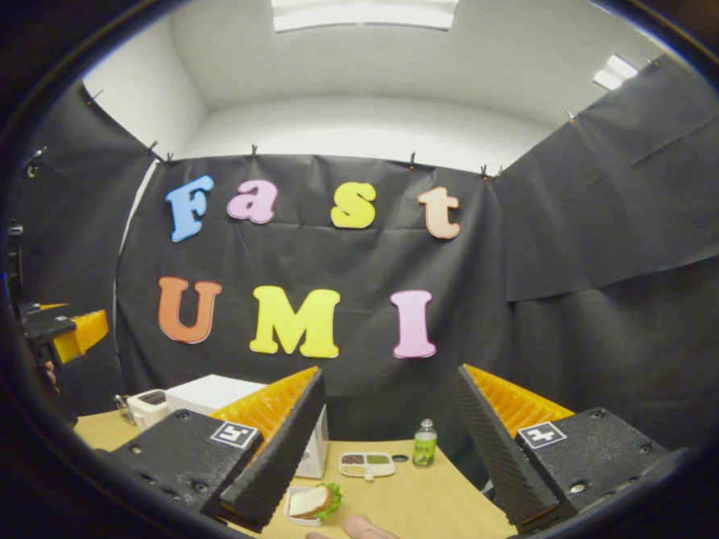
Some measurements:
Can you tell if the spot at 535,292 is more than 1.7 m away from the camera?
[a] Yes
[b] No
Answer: b
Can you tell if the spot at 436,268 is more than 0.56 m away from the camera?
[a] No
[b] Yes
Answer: b
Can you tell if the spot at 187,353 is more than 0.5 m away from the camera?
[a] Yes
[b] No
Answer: a
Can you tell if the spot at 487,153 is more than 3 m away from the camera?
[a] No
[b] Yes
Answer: a
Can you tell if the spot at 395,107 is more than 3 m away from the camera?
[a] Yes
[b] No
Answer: b
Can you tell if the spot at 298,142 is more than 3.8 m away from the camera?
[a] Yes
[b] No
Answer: b
